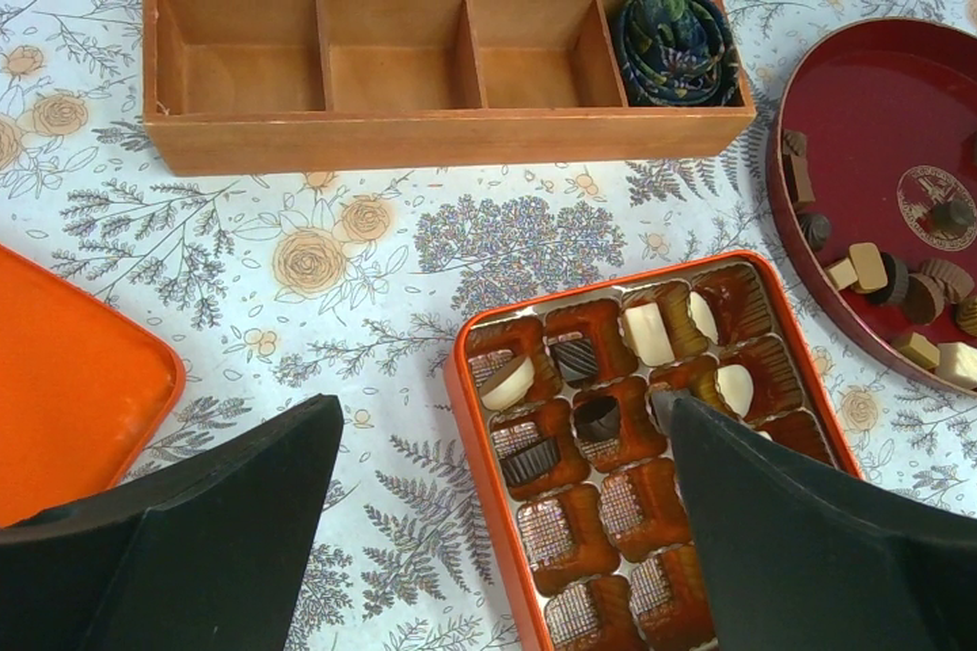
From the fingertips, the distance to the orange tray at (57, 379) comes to 0.257 meters.
